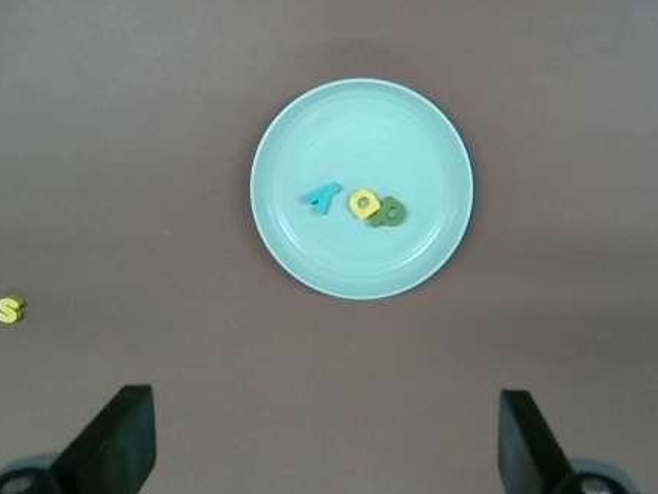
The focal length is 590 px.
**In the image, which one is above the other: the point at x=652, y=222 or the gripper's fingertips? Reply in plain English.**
The point at x=652, y=222 appears above the gripper's fingertips in the image.

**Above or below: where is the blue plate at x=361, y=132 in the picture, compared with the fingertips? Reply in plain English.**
The blue plate at x=361, y=132 appears above the fingertips in the picture.

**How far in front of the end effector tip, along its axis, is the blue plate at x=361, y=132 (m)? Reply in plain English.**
For the fingertips to be even with the blue plate at x=361, y=132, the arm must advance 0.384 m.

